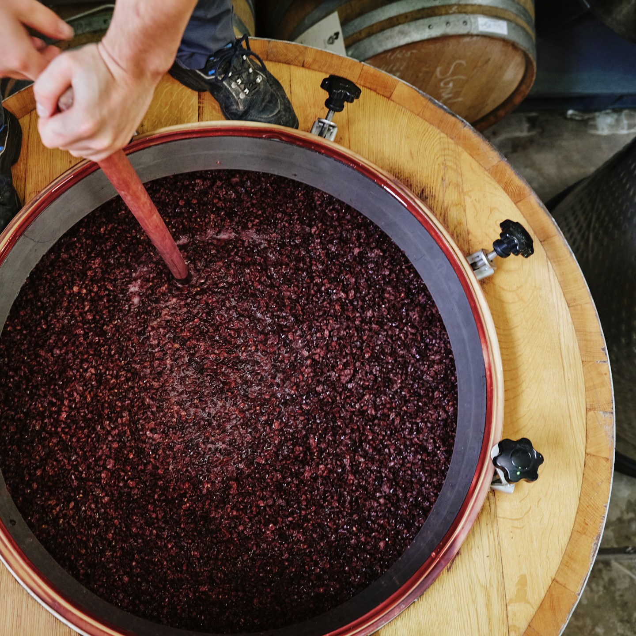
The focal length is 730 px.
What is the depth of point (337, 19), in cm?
169.7
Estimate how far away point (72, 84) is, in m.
0.83
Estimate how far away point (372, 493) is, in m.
1.53
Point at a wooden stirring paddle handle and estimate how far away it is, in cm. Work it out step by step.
Pixel: (138, 203)
Edge pixels: (65, 92), (187, 282)
Size in pixels = sqrt((187 - 65)**2 + (282 - 92)**2) = 226 px
Physical size ~ 36.8 cm
Distance from the camera = focal length * physical size / size in pixels = 730 * 36.8 / 226 = 118.9 cm
